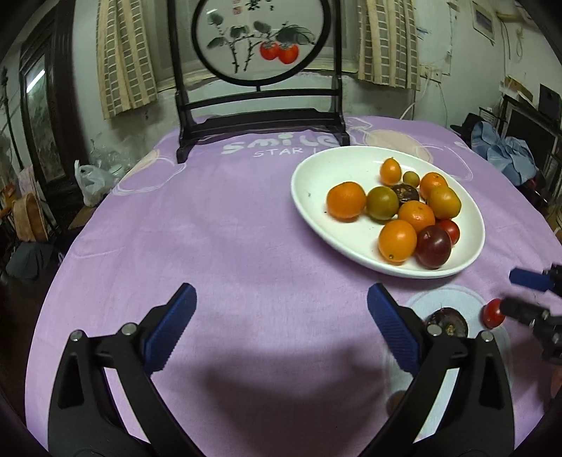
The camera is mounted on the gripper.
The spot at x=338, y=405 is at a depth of 0.105 m.
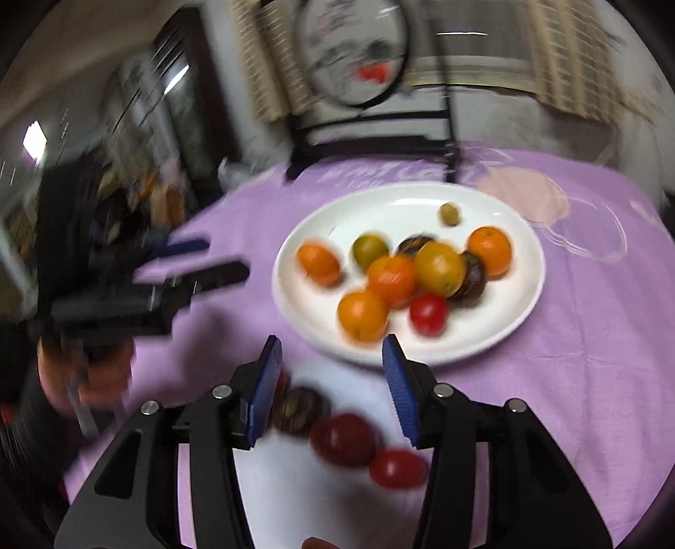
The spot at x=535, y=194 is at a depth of 0.277 m.
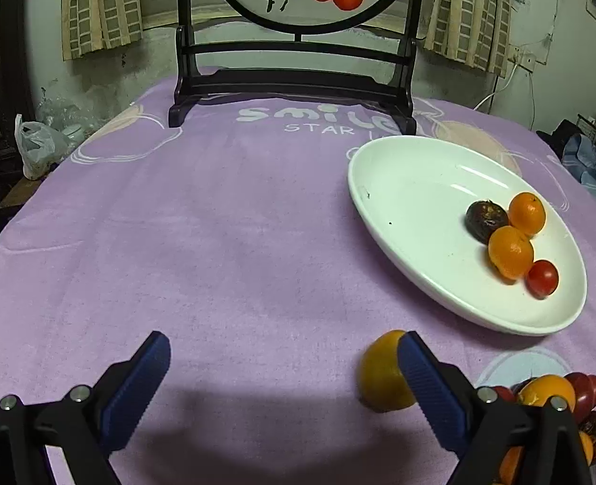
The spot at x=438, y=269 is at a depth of 0.201 m.
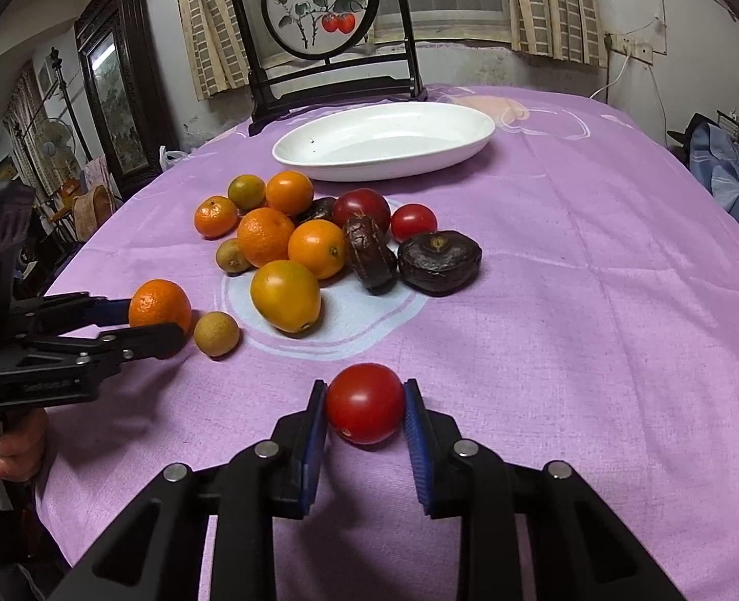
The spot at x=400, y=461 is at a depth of 0.111 m.
